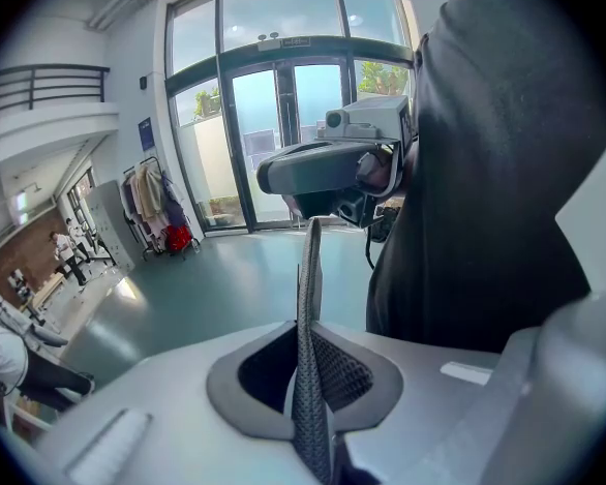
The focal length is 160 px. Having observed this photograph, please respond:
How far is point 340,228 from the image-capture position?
96.63 inches

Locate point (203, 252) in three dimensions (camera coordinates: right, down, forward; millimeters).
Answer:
(-1530, 154, 2143)

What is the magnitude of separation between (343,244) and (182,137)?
291.1cm

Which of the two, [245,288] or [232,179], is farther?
[232,179]

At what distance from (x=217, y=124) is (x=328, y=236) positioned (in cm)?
227.1

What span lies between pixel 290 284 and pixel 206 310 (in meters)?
0.898

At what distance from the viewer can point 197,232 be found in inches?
93.08

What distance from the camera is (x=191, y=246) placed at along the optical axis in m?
2.267

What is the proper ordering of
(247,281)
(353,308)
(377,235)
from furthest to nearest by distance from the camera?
(377,235) > (247,281) > (353,308)

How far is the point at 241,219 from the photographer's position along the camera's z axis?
8.301ft

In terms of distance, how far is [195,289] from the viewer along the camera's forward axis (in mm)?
1555

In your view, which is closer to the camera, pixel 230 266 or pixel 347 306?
pixel 347 306

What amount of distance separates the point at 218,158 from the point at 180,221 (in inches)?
42.30

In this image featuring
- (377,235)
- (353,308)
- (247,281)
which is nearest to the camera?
(353,308)

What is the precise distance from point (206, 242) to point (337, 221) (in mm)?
2216

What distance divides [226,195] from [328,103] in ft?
6.445

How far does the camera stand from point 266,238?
2.352 meters

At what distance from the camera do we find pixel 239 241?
7.688ft

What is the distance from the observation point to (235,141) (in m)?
1.831

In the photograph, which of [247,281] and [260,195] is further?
[260,195]

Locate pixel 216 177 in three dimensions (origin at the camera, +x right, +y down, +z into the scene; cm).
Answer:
(-132.0, -101.0, 211.6)

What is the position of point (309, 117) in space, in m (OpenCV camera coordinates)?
(0.092, -1.609, 1.697)

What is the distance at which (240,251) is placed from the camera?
2.106 meters
